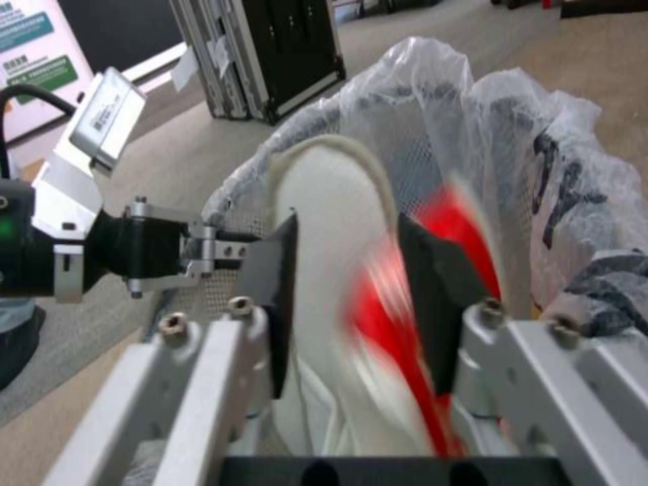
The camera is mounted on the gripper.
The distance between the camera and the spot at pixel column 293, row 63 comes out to 1.538 meters.
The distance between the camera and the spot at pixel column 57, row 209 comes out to 0.164 meters.
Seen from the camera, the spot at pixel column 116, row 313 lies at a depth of 0.870 meters.
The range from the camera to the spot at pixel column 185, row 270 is 0.183 meters.
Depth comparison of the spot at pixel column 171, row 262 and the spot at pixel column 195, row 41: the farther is the spot at pixel column 195, row 41.
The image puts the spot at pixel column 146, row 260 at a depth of 0.167 meters.
